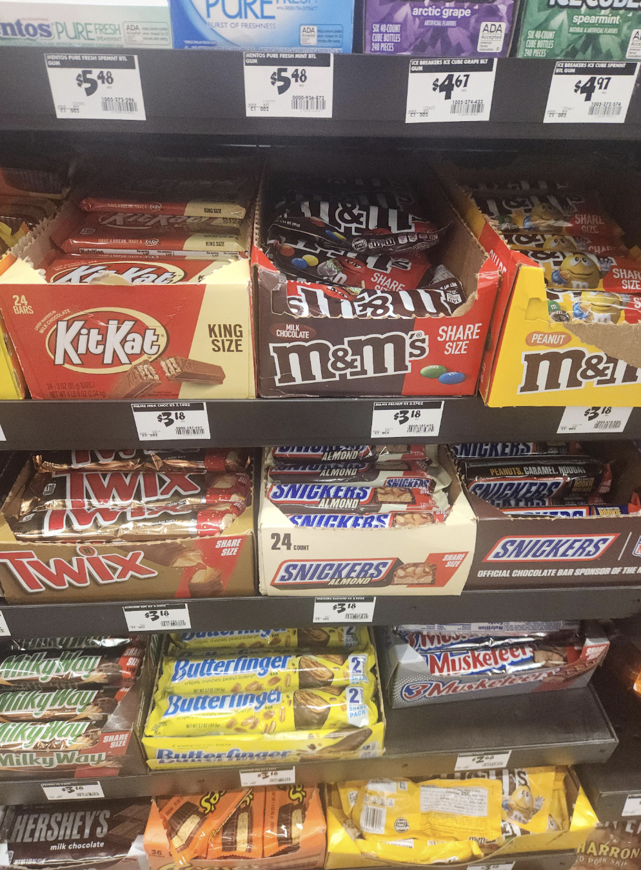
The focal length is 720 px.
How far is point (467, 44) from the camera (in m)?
0.566
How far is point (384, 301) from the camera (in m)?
0.661
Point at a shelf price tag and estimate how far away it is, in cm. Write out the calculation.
Pixel: (96, 86)
Endpoints: (47, 74), (142, 96)
Size in the image = √((142 - 47)² + (96 - 74)²) = 98 px
True size ≈ 7.5 cm
Depth = focal length × true size / size in the image = 720 × 7.5 / 98 = 55.1 cm
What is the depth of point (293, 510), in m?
0.754
